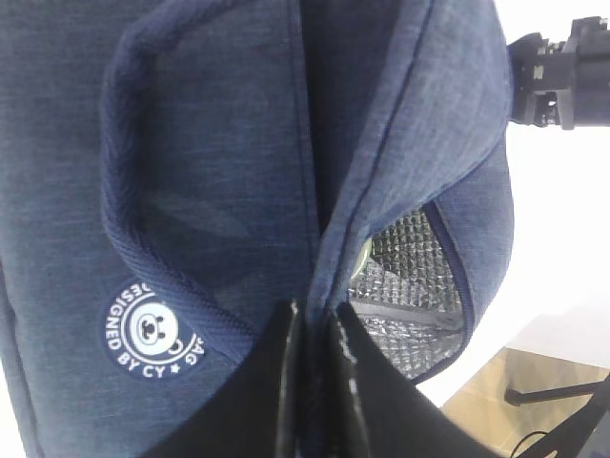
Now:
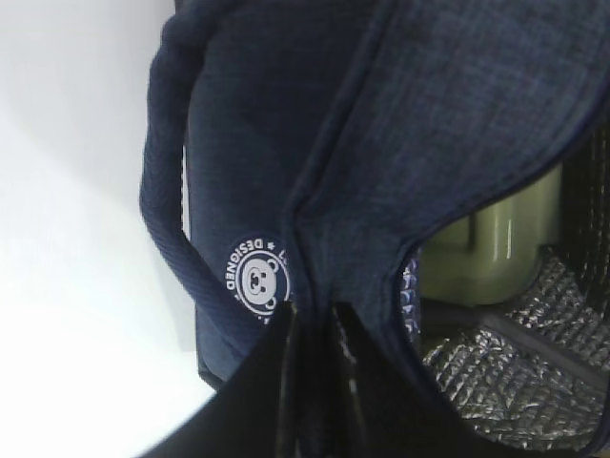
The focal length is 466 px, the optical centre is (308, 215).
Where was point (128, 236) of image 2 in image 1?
out of view
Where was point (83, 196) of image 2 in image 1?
out of view
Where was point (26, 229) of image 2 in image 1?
out of view
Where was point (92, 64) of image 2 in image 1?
out of view
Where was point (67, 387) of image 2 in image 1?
out of view
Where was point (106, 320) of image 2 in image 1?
out of view
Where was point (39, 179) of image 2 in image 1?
out of view
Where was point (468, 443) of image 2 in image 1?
on the gripper
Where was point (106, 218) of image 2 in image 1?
out of view
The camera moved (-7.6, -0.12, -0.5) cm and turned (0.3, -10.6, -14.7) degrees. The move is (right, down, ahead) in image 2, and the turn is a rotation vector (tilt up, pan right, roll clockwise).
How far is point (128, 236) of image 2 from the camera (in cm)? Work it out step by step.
Match in image 1: out of view, so can't triangulate
Estimated depth ≈ 19.3 cm
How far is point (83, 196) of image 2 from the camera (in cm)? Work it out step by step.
Match in image 1: out of view, so can't triangulate
Estimated depth ≈ 18.5 cm
